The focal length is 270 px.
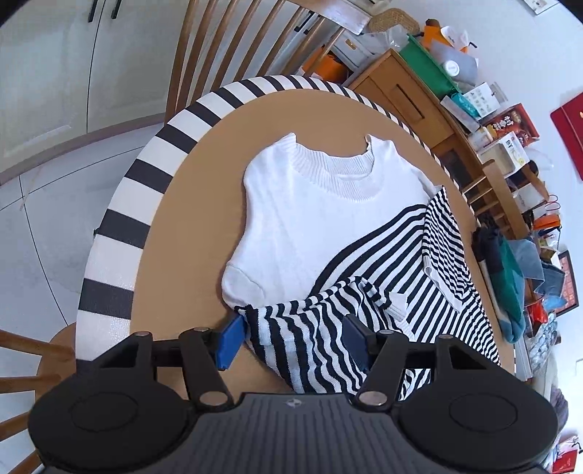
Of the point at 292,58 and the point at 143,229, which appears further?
the point at 292,58

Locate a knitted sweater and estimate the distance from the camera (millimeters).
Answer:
[320,219], 250 millimeters

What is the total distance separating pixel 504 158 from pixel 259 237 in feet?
3.367

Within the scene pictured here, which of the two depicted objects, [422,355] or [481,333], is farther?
[481,333]

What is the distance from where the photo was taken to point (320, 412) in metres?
0.055

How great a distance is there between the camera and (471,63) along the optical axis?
67.5 cm

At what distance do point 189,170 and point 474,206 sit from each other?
1.026m

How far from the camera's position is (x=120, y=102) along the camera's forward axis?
758mm

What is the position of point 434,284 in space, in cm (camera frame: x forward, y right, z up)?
(33.6, 19.2, -4.1)

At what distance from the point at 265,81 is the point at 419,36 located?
1.143 m

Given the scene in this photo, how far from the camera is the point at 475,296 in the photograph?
0.416m

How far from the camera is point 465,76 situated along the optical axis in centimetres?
74.4

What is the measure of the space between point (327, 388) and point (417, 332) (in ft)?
0.512

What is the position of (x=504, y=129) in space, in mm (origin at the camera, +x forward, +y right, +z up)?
(769, 848, 499)

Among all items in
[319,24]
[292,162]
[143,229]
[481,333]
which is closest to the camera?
[143,229]

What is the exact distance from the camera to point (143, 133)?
98.8cm

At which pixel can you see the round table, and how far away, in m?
[189, 204], 0.183 m

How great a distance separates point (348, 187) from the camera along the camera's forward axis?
0.298 meters

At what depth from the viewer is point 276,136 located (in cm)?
26.4
